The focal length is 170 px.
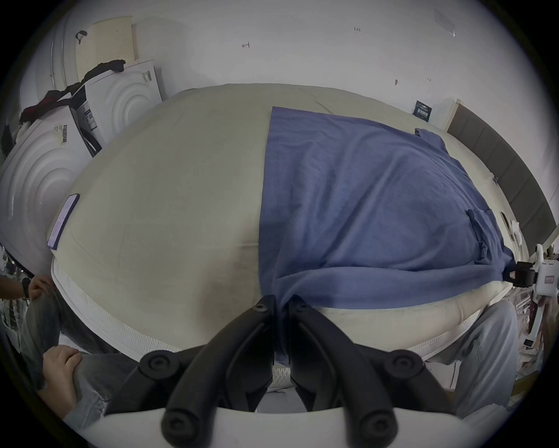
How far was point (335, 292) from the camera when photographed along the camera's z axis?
13.3 centimetres

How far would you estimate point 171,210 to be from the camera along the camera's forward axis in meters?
0.189

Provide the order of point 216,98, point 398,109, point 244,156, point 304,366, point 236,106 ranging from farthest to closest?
point 398,109 → point 216,98 → point 236,106 → point 244,156 → point 304,366

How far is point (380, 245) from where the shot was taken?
0.552 feet

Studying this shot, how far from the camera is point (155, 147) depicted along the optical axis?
0.936ft

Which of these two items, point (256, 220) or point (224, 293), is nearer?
point (224, 293)

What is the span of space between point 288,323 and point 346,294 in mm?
73

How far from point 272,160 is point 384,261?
0.210 m

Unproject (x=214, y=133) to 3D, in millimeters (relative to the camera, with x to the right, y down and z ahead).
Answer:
(-139, -193, 300)

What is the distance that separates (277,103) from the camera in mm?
419

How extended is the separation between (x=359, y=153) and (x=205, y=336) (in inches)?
13.94

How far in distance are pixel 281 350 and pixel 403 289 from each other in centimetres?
14.0

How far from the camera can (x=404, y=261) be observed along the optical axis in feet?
0.516

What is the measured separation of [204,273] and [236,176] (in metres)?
0.140

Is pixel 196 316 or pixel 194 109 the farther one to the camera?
pixel 194 109

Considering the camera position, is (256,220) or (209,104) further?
(209,104)

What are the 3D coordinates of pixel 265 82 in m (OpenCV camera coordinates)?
(-0.091, -0.890, 0.782)

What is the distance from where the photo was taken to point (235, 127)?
1.032ft

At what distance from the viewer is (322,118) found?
35.8 cm

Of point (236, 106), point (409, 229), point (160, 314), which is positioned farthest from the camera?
point (236, 106)

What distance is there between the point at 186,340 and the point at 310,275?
0.429 feet

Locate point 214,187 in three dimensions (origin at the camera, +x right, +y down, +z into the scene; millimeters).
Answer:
(-88, -50, 211)

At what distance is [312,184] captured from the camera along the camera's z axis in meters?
0.212
